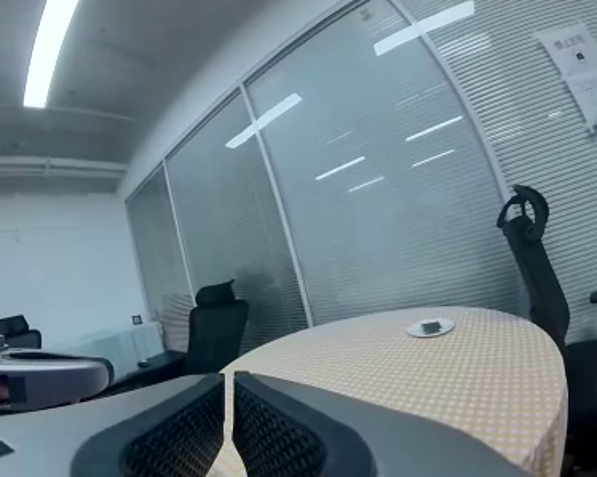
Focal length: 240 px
Tell me the distance from the viewpoint to the point at (278,93).
A: 3.62 m
B: 2.26 m
C: 1.42 m

C

i need the depth for the point at (318,66)
A: 1.28 m
B: 5.47 m
C: 3.37 m
D: 2.08 m

A

Report the depth value at the point at (133,145).
A: 3.60 m
B: 5.68 m
C: 2.29 m

C

how far is it the point at (24,299) to the point at (278,93)
A: 1.07 m
B: 5.04 m
C: 3.01 m
D: 1.80 m

C

What's the distance to the point at (232,460) from the camera position?
A: 0.47 m
B: 0.32 m

B

Is the point at (147,86) or is the point at (24,299) the farther one from the camera?
A: the point at (147,86)
B: the point at (24,299)

A

How far is the point at (133,145) away from the point at (318,66)?
A: 1.36 m
B: 2.26 m

B

Quick one: depth of the point at (420,383)?
A: 0.73 m
B: 0.31 m
C: 0.47 m
D: 1.13 m

C

